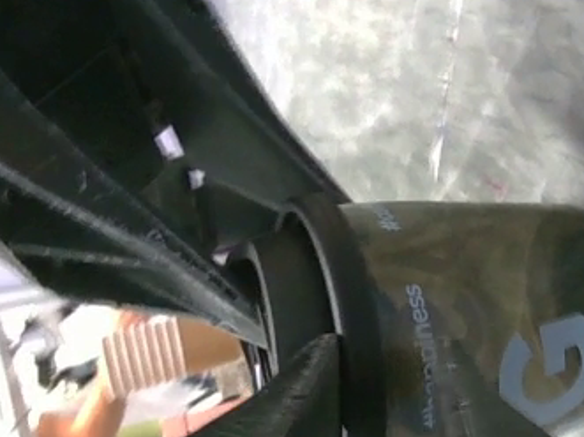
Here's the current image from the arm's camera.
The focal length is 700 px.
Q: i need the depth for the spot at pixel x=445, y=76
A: Close to 0.290 m.
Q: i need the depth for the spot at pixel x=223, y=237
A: Close to 0.561 m.
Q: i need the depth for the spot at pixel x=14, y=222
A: Close to 0.205 m.
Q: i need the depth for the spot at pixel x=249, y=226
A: Close to 0.561 m.
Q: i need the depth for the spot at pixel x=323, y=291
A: Close to 0.157 m.
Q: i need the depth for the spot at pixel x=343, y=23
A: Close to 0.407 m.
